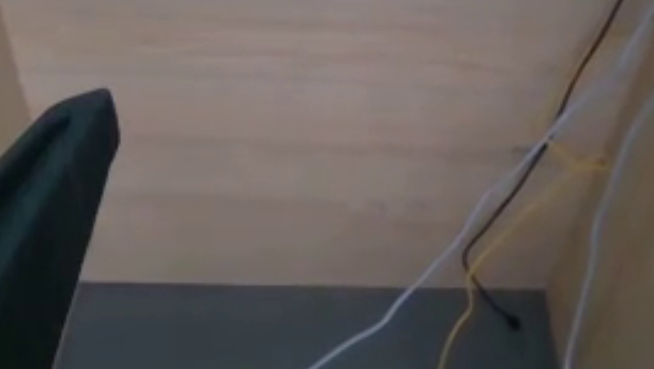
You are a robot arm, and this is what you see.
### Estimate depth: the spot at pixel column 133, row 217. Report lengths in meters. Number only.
1.128

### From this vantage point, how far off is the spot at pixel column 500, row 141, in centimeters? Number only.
101.1

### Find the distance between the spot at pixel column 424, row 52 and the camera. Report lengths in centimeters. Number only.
90.5

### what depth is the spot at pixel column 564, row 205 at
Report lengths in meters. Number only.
1.091

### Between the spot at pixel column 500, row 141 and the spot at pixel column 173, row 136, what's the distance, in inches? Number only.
15.9

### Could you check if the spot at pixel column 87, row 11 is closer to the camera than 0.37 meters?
No.

